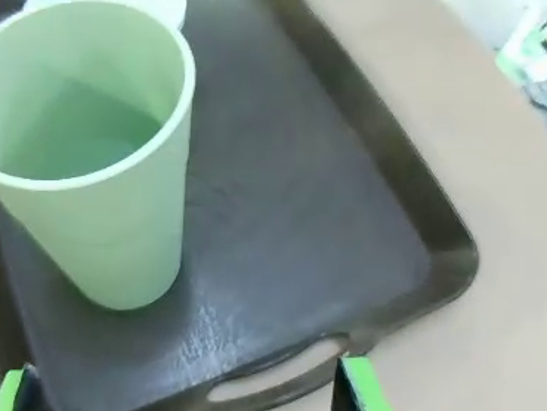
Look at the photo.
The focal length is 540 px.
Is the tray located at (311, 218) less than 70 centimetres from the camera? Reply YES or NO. YES
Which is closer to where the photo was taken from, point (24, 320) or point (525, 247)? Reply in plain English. Point (24, 320) is nearer the lens.
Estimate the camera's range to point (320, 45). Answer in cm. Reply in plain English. About 39.8 centimetres.
